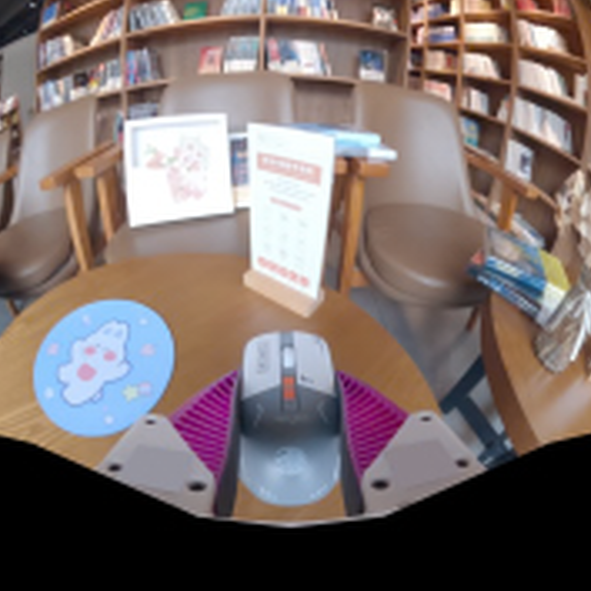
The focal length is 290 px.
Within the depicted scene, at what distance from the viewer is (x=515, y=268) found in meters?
0.400

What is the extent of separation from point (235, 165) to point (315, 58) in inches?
43.65

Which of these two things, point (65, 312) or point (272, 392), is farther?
point (65, 312)

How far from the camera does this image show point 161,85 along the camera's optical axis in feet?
4.584

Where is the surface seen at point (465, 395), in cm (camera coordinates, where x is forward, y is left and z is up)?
(68.5, -47.5, -29.5)

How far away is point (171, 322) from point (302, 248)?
0.599ft

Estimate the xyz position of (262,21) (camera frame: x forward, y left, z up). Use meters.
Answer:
(1.044, 0.177, 1.475)

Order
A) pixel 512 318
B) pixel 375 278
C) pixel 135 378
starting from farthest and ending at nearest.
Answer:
pixel 375 278
pixel 512 318
pixel 135 378

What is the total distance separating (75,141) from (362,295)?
133.1 cm

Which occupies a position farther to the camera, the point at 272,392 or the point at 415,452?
the point at 272,392

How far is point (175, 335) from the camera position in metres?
0.324

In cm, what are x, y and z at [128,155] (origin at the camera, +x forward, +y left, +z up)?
(59.6, 43.1, 34.8)

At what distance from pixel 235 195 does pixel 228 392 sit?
0.730 metres

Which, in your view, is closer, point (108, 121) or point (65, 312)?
point (65, 312)

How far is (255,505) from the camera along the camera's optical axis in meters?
0.195

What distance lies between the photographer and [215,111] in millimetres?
745

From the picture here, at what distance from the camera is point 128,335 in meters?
0.313

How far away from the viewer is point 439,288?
1.961ft

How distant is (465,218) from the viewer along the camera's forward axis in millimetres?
856

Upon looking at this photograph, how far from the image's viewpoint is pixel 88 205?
73.6 cm

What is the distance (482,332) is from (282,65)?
1.633 metres

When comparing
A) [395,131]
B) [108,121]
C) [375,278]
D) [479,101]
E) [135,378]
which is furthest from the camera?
[479,101]

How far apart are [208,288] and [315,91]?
1.779 metres
